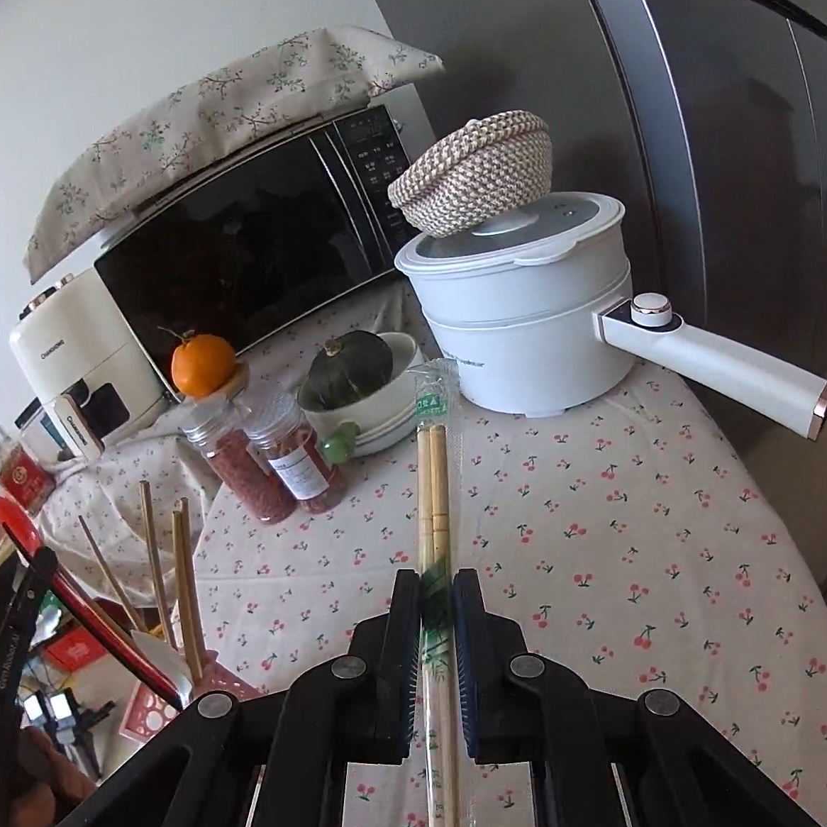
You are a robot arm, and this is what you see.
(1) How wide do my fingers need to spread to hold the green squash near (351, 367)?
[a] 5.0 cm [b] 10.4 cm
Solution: b
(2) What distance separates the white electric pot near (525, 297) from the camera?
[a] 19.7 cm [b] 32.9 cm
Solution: b
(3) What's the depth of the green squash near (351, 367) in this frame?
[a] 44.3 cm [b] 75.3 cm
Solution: a
